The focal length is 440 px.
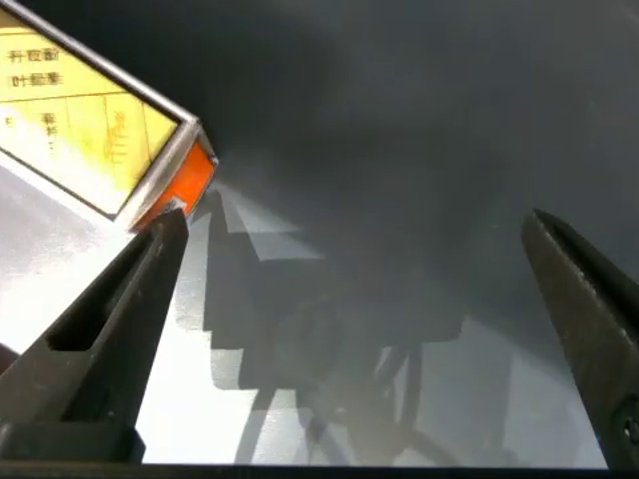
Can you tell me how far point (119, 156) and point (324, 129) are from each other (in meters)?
0.081

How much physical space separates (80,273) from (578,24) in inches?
8.27

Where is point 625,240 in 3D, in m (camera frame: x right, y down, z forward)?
(0.126, 0.000, 0.180)

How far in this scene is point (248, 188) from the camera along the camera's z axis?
0.162 metres

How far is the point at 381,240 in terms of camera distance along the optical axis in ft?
0.552

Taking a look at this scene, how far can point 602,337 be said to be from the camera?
3.31 inches

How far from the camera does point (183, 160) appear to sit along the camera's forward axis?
11.6 cm

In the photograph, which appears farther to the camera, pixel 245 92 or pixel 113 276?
pixel 245 92

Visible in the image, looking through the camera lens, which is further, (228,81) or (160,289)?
(228,81)

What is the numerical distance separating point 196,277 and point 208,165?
0.138ft

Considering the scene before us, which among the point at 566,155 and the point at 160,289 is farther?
the point at 566,155

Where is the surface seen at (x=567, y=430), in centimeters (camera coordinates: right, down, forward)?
(10.3, 8.0, 18.1)

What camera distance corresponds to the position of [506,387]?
0.176m

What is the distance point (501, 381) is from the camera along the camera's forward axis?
17.6 centimetres

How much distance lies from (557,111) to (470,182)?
46 millimetres

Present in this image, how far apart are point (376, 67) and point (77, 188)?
11.3 centimetres

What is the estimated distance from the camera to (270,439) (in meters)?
0.165

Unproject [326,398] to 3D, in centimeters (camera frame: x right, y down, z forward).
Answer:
(0.3, 6.1, 16.8)

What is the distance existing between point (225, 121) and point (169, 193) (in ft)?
0.167

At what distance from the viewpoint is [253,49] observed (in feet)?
0.522

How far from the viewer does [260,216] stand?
0.163 m
